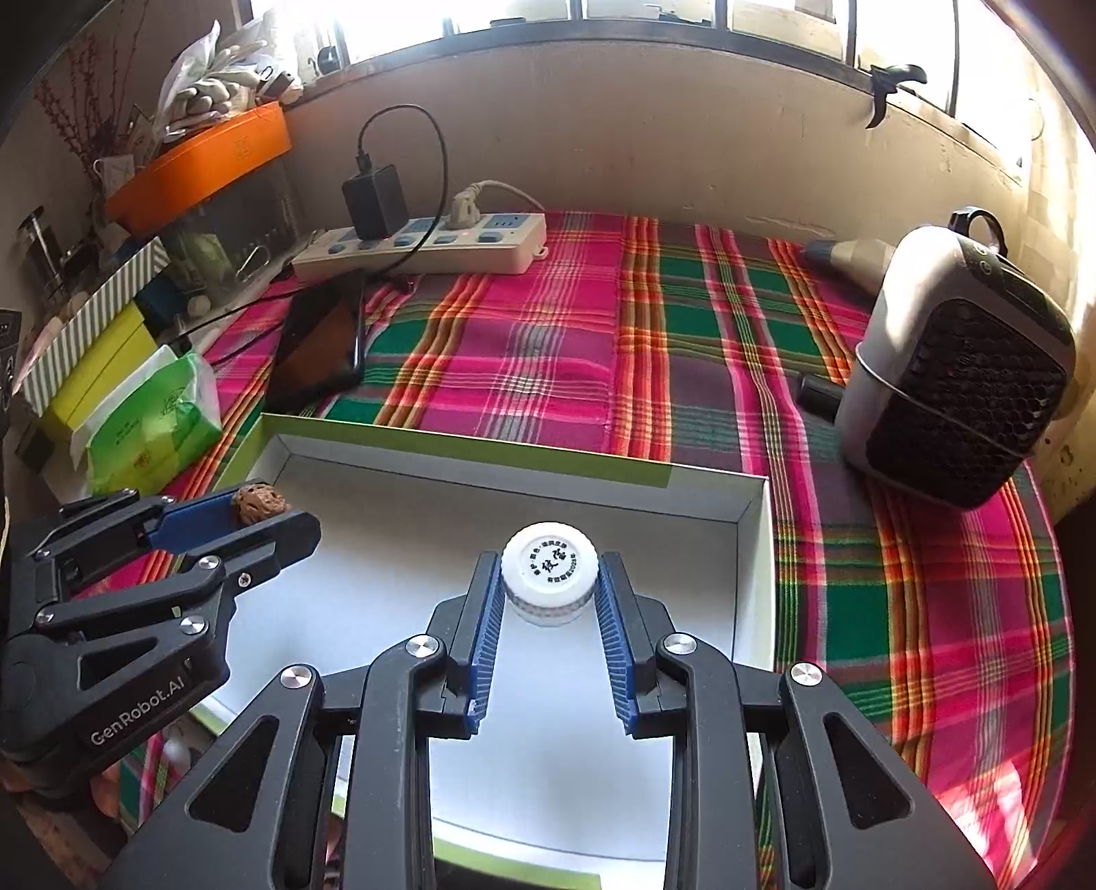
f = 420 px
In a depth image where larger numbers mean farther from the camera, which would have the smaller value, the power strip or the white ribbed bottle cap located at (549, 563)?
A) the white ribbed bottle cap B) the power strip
A
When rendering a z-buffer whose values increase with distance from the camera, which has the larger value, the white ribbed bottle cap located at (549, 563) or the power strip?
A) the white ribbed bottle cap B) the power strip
B
